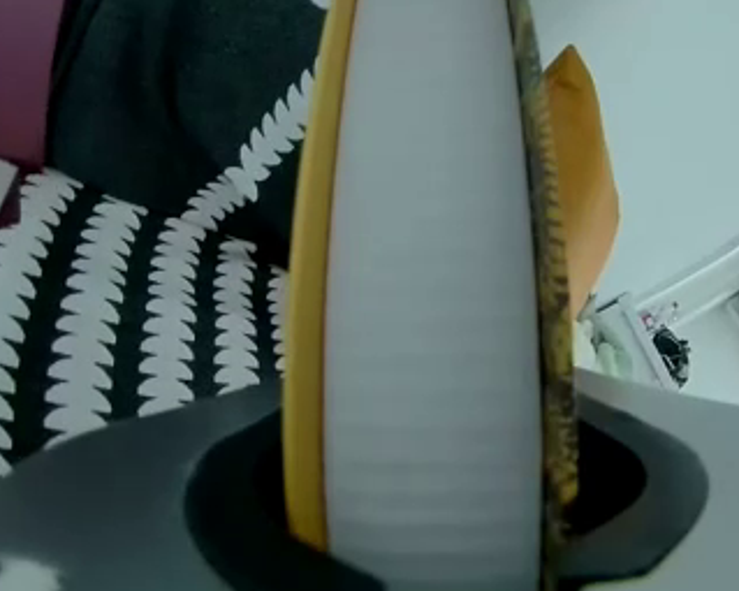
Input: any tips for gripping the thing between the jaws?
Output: Squeeze it evenly across both covers so the pages stay shut and don't fan out.
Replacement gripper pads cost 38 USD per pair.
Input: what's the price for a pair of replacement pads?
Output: A pair of replacement pads costs 38 USD.
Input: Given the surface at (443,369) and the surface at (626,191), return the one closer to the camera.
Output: The surface at (443,369).
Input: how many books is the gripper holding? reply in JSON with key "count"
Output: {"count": 1}
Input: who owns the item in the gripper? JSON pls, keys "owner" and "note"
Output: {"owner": null, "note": "can't tell the owner from the photo"}
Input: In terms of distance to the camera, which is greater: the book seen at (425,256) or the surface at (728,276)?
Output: The surface at (728,276).
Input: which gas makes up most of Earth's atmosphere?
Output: Nitrogen makes up most of it, at about 78 percent.
